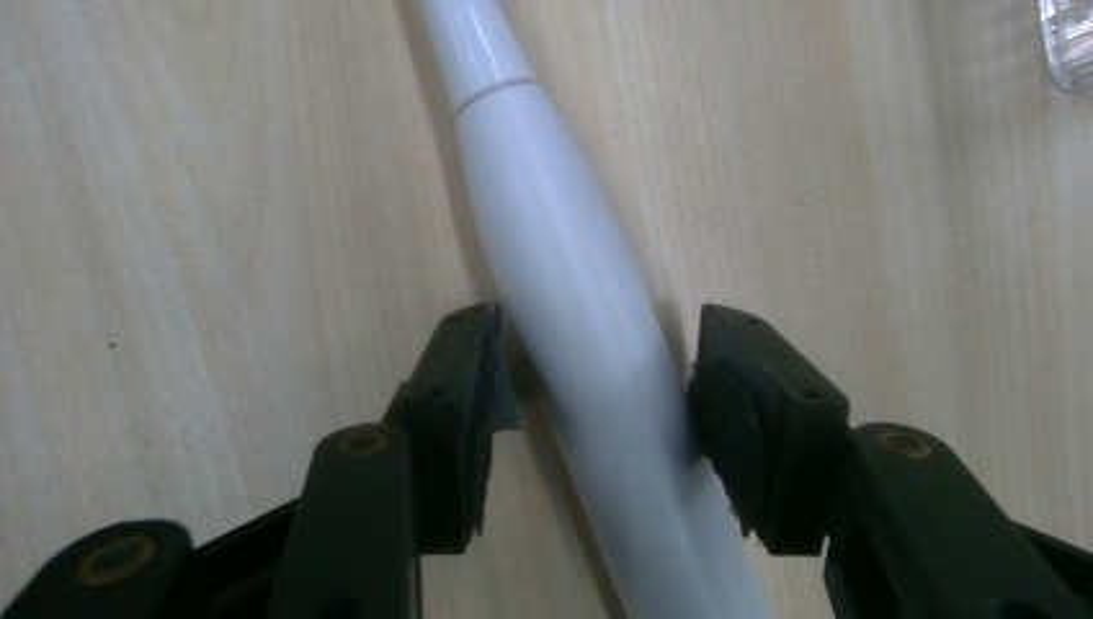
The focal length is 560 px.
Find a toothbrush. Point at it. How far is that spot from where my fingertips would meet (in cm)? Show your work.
Where the fingertips would meet: at (589, 342), depth ≈ 11.2 cm
Toothbrush: at (578, 308), depth ≈ 8.5 cm
Ahead = object depth - fingertip depth = 8.5 - 11.2 = -2.7 cm
Right of the fingertips ≈ -0.4 cm
Down from the fingertips ≈ -0.7 cm
Total distance = √(ahead² + right² + down²) = √((-2.7)² + (-0.4)² + (-0.7)²) = 2.8 cm
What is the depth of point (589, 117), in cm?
11.2
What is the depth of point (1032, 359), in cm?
12.5
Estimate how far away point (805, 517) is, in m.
0.070
